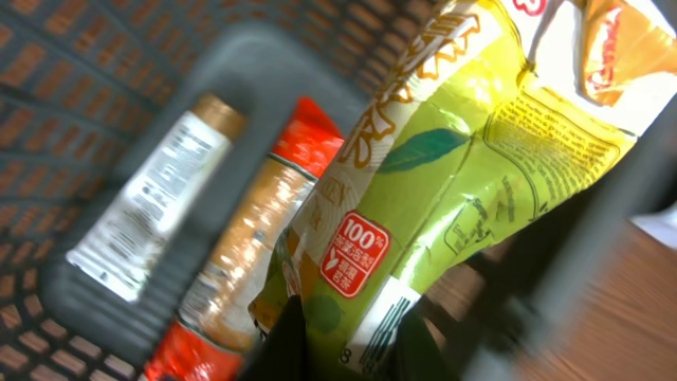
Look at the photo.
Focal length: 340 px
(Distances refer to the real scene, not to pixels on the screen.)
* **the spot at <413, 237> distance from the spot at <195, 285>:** 12.7 inches.
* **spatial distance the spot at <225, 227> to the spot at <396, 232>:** 13.0 inches.
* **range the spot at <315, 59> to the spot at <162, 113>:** 6.5 inches.
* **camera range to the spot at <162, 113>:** 13.4 inches.
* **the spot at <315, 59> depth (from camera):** 14.4 inches.
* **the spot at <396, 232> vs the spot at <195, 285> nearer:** The spot at <396, 232>.
